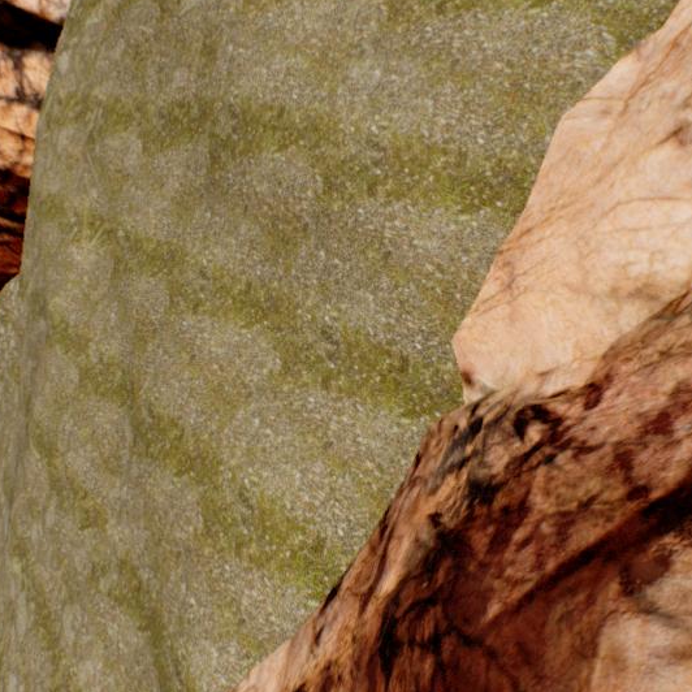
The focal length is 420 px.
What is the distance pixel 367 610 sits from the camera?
15.7 ft

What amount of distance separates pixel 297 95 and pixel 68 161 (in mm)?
9353

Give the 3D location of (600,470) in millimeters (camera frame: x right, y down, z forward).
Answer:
(1931, 945, 3225)

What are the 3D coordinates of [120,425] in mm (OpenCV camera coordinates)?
(-5258, 1857, 9569)

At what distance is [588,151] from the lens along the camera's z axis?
17.4 ft

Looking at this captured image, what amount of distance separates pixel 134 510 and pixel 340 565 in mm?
4911

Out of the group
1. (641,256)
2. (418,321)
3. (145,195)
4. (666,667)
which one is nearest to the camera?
(666,667)

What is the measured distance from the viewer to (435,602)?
11.5ft

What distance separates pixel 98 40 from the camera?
12126 mm

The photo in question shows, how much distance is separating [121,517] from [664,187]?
35.2 feet

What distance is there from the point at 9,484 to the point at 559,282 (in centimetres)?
1796

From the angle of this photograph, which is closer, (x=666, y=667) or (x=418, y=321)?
(x=666, y=667)

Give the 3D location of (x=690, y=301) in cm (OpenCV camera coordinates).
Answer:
(326, -43, 403)

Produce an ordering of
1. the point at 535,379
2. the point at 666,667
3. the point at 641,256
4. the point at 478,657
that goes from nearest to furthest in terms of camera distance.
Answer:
the point at 666,667 < the point at 478,657 < the point at 641,256 < the point at 535,379

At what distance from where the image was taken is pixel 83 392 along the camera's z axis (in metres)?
10.7

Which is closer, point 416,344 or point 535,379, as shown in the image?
point 535,379

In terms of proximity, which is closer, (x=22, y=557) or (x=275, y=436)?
(x=275, y=436)

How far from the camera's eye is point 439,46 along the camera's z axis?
648cm

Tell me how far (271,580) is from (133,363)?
5739 mm

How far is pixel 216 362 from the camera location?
7.83 metres

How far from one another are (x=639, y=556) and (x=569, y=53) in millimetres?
6447

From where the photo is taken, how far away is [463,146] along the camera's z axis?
6.20 m

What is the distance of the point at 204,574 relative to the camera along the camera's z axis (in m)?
6.85
